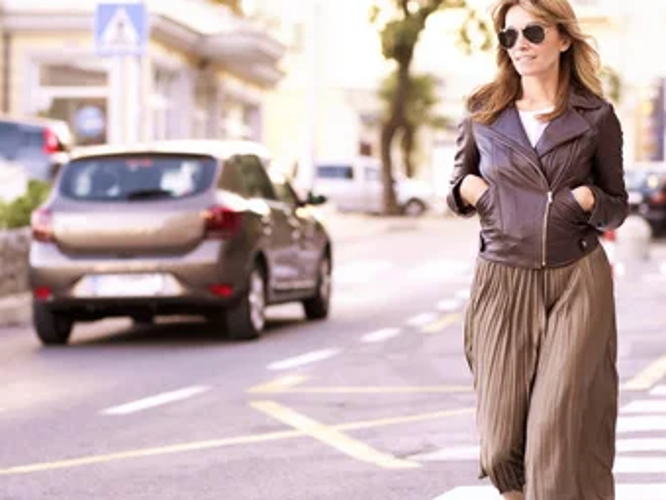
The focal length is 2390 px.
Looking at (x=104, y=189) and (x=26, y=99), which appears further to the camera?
(x=26, y=99)

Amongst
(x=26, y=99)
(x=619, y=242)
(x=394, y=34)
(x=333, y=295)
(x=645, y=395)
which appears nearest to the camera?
(x=645, y=395)

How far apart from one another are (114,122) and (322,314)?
538 inches

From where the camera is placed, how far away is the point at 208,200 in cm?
1820

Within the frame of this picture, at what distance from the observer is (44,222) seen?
18321mm

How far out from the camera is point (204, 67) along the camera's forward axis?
57.6 metres

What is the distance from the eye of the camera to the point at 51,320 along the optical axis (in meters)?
18.4

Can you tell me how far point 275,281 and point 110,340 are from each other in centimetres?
141

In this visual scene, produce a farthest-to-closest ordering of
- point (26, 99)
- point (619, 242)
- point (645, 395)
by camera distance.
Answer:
1. point (26, 99)
2. point (619, 242)
3. point (645, 395)

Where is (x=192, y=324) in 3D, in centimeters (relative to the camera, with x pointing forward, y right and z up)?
(2082, -122, -65)

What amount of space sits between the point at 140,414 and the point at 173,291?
495 centimetres

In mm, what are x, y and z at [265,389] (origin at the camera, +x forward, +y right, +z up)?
(14486, -410, -843)

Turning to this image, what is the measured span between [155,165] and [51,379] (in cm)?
337

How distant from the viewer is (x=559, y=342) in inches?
255

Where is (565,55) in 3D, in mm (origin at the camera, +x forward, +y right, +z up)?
(6703, 652, 545)

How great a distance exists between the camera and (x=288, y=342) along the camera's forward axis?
18504 mm

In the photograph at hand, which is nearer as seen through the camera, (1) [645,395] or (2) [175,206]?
(1) [645,395]

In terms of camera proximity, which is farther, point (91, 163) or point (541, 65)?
point (91, 163)

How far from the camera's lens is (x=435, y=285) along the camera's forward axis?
90.8 ft

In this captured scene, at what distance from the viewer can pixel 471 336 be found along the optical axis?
6674mm

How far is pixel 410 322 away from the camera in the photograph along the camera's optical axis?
20.8 m

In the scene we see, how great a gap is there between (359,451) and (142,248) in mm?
7162

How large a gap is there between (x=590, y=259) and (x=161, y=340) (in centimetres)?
1265
